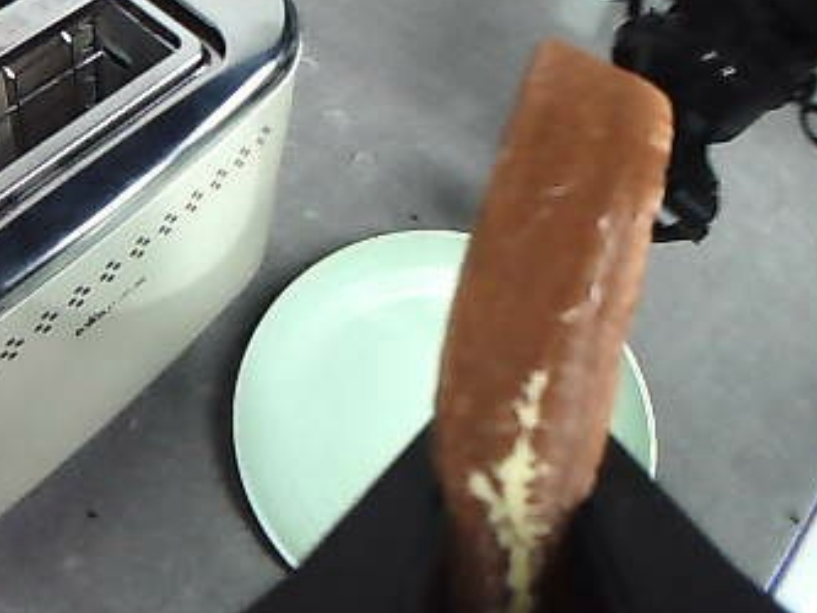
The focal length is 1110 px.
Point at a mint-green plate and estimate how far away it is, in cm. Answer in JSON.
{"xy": [334, 391], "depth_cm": 53.9}
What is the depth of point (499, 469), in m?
0.09
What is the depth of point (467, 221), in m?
0.62
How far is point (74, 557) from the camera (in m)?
0.47
